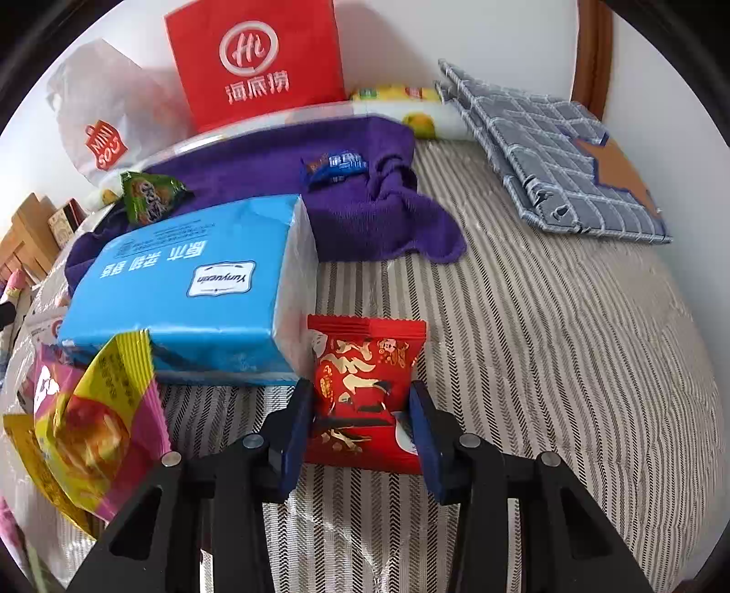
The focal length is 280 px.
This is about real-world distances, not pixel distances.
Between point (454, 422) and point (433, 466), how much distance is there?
0.02m

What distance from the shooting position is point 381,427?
101 millimetres

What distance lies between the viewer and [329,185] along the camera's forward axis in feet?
0.74

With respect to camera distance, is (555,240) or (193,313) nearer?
(193,313)

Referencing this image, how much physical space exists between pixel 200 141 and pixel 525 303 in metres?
0.41

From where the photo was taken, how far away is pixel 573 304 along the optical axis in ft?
0.49

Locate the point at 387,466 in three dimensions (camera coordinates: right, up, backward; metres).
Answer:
(0.011, -0.060, -0.102)

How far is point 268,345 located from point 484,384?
0.334ft

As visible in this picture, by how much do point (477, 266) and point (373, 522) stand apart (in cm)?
15.8

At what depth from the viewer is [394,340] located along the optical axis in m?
0.12

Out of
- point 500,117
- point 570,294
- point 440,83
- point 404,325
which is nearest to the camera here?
point 404,325

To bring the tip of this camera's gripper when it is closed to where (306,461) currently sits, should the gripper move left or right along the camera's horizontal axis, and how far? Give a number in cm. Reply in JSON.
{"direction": "left", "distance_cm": 2.3}

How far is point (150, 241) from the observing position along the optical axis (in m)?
0.12

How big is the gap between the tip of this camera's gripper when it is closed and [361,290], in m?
0.06

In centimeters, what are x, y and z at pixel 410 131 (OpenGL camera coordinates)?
(5.6, 20.6, -25.9)

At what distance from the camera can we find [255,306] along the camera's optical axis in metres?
0.09

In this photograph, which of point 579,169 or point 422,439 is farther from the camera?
point 579,169

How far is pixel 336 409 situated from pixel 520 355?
3.98 inches

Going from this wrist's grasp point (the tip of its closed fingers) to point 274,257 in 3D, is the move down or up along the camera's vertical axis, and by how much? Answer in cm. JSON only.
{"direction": "up", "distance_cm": 5.9}

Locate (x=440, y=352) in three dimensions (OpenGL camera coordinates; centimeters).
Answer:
(4.1, -1.8, -13.8)

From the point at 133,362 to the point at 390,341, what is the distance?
10.9cm

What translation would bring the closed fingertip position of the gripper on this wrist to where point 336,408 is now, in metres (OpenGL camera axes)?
(-0.010, 0.001, 0.025)

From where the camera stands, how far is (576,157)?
219 millimetres

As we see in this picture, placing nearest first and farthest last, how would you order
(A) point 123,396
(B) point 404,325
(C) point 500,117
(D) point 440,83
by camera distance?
(A) point 123,396, (B) point 404,325, (C) point 500,117, (D) point 440,83

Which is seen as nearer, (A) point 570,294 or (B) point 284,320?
(B) point 284,320

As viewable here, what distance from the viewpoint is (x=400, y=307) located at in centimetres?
15.6

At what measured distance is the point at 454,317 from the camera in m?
0.15
